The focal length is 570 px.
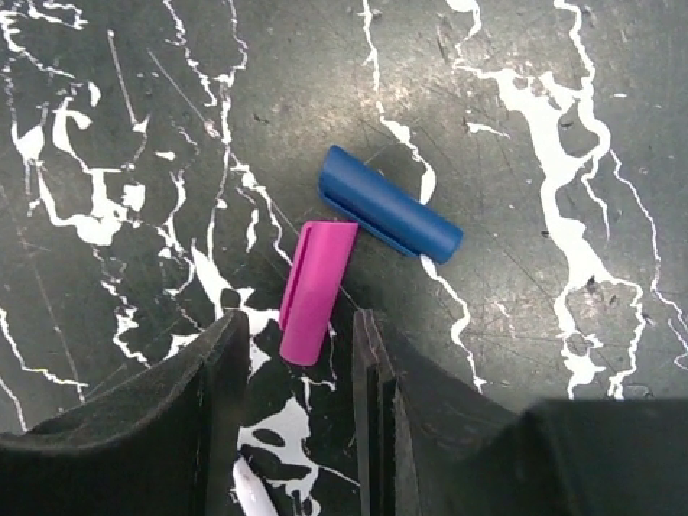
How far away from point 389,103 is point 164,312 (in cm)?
8.8

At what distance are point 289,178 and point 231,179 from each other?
0.02 metres

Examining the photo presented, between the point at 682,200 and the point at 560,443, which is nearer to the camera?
the point at 560,443

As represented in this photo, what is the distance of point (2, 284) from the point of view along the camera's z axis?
16.9 centimetres

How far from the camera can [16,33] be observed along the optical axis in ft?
0.51

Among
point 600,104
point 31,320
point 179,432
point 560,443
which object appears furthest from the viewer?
point 31,320

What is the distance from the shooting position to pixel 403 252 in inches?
6.18

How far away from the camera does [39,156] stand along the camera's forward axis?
16.2 cm

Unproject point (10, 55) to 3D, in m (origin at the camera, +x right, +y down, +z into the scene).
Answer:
(-0.094, -0.057, 0.157)

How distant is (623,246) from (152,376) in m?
0.13

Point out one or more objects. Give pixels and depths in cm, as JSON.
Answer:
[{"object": "bench", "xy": [590, 49], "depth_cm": 14.8}, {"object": "short purple plastic cap", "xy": [317, 292], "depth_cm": 15.3}]

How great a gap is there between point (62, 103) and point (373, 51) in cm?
8.9

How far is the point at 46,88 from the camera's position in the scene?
15.8 cm

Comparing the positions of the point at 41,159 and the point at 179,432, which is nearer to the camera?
the point at 179,432

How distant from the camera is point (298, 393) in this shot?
0.553ft

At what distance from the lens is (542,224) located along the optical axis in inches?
6.14

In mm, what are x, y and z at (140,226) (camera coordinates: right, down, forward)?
(-59, -9, 163)

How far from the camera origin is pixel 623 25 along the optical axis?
146mm
